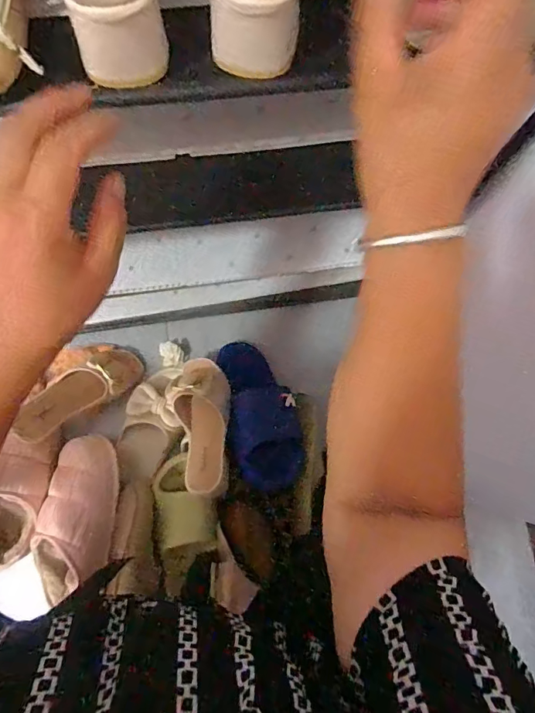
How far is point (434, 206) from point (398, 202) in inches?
0.76

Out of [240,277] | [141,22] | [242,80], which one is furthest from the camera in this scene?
[240,277]

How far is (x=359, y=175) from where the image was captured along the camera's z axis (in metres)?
0.23

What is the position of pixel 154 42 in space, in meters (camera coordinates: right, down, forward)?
(-0.067, -0.186, 0.266)

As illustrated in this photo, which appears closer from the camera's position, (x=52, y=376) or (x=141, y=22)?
(x=141, y=22)

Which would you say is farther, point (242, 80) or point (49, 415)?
point (49, 415)

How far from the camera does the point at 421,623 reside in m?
0.24

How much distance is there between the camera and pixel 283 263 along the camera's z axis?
62.5 cm

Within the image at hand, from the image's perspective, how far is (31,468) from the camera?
72.1 cm

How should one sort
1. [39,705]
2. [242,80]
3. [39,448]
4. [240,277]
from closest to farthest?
[39,705]
[242,80]
[240,277]
[39,448]

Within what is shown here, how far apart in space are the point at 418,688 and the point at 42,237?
284 millimetres

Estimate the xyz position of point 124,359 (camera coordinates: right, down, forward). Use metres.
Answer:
(-0.250, 0.006, 0.779)

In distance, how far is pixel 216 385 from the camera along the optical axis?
692 millimetres

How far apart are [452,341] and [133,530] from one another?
586 millimetres

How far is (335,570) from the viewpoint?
299 millimetres

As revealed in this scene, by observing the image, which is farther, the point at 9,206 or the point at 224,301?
the point at 224,301

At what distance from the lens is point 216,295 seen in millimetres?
785

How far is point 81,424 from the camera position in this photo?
74.8 cm

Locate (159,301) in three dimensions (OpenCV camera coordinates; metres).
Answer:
(-0.186, -0.094, 0.770)

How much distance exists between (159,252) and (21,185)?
409 mm

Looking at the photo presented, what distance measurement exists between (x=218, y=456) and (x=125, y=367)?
0.24 m

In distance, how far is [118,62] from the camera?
26.0 centimetres

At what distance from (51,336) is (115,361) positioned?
52.4 cm
